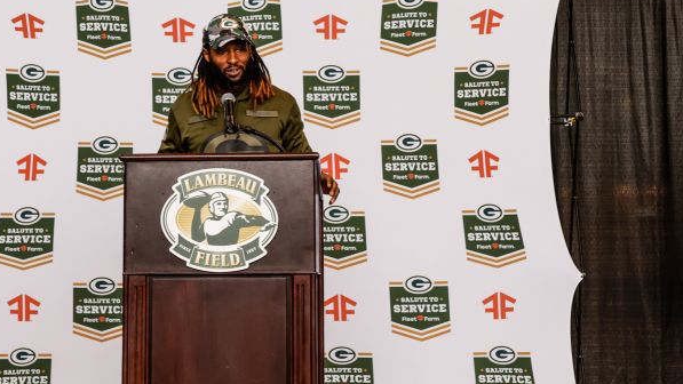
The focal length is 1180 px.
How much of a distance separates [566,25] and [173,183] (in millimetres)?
3201

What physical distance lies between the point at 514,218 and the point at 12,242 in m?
2.54

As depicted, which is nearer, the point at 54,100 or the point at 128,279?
the point at 128,279

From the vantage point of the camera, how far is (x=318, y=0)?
6.04 meters

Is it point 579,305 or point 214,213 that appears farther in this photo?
point 579,305

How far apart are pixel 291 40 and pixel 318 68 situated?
0.67 ft

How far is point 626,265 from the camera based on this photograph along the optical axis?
636 centimetres

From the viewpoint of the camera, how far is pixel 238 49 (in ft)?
14.5

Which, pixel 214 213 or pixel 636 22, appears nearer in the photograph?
pixel 214 213

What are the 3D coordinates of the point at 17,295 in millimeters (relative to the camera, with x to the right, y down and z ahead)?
(-1639, 524, 5929)

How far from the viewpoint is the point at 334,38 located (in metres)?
6.03

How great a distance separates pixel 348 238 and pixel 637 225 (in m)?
1.60

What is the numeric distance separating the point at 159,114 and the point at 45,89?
602 millimetres

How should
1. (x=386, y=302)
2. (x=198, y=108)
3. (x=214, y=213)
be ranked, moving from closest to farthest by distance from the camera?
(x=214, y=213) < (x=198, y=108) < (x=386, y=302)

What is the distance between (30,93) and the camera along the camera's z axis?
19.6 feet

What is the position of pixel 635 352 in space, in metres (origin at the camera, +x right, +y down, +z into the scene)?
(1.55, 0.85, 6.32)

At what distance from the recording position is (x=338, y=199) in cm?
597

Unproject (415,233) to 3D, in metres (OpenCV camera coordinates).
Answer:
(0.37, 0.21, 5.99)

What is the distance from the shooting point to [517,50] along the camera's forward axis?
595 centimetres

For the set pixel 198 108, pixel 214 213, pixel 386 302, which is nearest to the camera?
pixel 214 213

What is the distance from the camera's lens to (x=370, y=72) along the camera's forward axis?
601cm

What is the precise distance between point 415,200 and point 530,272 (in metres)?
0.67

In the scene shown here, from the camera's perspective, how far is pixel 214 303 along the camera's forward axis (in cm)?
394
